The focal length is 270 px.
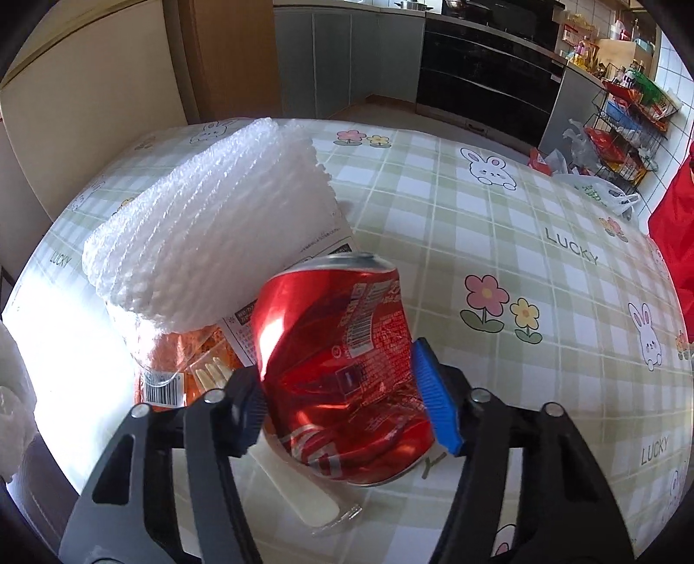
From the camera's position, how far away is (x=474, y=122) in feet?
4.77

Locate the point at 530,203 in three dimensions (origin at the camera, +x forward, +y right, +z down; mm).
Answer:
(275, 235, -96)

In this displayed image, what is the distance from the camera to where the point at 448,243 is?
0.23 meters

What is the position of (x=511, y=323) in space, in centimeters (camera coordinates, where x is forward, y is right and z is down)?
(18.2, 13.0, 3.6)

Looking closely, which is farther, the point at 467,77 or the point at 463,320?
the point at 467,77

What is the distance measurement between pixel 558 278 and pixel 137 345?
0.38m

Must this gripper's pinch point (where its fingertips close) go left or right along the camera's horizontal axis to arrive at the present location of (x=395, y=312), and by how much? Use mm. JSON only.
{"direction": "right", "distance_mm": 21}

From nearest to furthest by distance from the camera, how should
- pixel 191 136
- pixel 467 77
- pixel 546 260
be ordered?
pixel 546 260 → pixel 191 136 → pixel 467 77

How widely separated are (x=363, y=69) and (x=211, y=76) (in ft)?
4.11

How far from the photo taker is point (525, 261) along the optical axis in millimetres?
218

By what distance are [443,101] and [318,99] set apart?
0.91 metres

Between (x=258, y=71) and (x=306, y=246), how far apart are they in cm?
86.7

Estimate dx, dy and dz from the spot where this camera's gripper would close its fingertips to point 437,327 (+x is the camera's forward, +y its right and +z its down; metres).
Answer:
(0.052, 0.063, -0.001)

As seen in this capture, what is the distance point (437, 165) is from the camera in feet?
1.00

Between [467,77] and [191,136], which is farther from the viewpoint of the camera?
[467,77]

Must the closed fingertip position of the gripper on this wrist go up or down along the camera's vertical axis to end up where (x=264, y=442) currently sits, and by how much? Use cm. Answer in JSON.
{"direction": "down", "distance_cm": 5.2}

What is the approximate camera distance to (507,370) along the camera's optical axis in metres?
0.16

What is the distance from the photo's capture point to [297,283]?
0.314 ft

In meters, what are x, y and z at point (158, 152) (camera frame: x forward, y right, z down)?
(0.363, -0.351, -0.233)

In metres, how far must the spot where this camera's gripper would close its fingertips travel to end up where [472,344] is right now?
0.10

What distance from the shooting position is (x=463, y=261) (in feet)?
0.71

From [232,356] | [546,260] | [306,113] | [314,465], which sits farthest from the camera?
[306,113]

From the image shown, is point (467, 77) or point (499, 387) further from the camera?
point (467, 77)

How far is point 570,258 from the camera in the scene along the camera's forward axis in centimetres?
22.4

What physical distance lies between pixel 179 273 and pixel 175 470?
0.14 m

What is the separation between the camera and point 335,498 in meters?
0.11

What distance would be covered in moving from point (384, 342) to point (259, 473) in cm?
11.3
